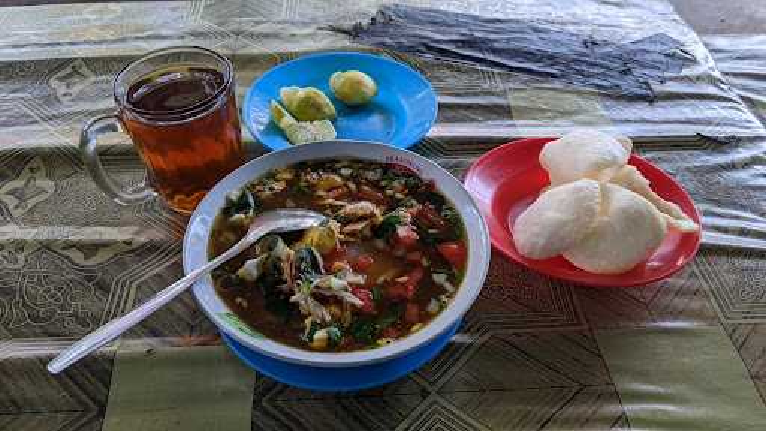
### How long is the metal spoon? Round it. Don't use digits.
seventeen centimetres

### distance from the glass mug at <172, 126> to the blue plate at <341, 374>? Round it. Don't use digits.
twenty centimetres

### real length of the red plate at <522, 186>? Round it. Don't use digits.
seventeen centimetres

